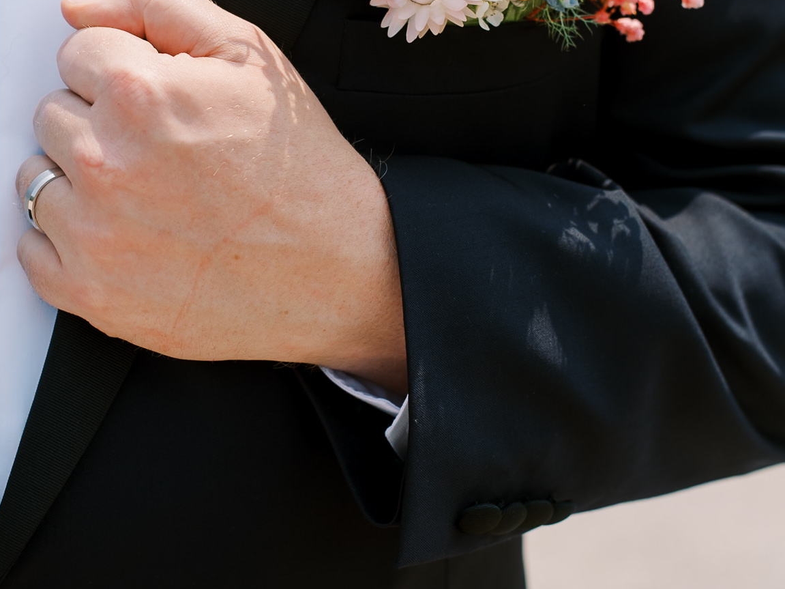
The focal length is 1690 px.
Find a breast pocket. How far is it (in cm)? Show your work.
Pixel: (468, 93)
Edges: (337, 84), (597, 101)
Apparent size = sqrt((597 - 337)^2 + (101 - 84)^2) = 261 px
True size ≈ 9.7 cm
Depth = focal length * true size / apparent size = 1690 * 9.7 / 261 = 62.8 cm
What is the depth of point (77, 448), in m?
0.58
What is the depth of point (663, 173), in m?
0.68
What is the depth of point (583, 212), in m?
0.63
